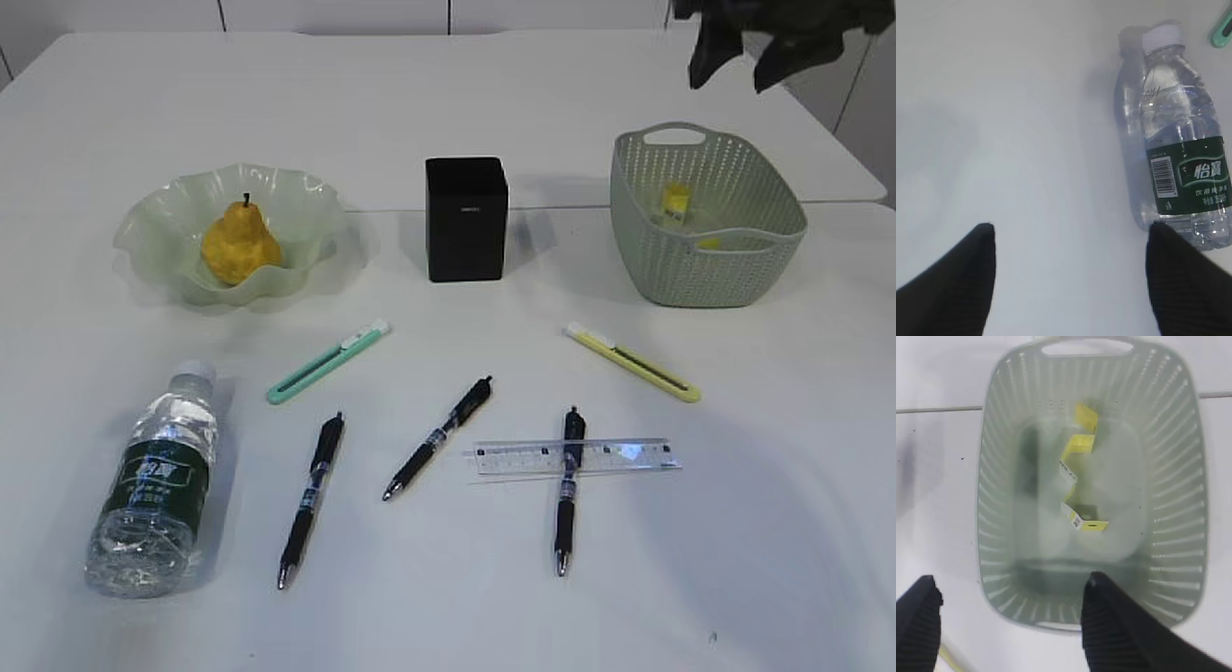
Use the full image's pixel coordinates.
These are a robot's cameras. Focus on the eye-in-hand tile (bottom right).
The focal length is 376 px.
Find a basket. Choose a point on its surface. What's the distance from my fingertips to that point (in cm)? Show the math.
Where the fingertips would meet: pixel (1008, 584), depth ≈ 12.1 cm
Basket: pixel (1003, 451), depth ≈ 33.5 cm
Forward = object depth − fingertip depth = 33.5 − 12.1 = 21.4 cm
Right of the fingertips ≈ -0.6 cm
Down from the fingertips ≈ -7.4 cm
Total distance = √(forward² + right² + down²) = √(21.4² + (-0.6)² + (-7.4)²) = 22.7 cm
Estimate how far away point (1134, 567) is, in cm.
32.7
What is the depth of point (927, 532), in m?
0.352
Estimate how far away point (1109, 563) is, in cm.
33.1
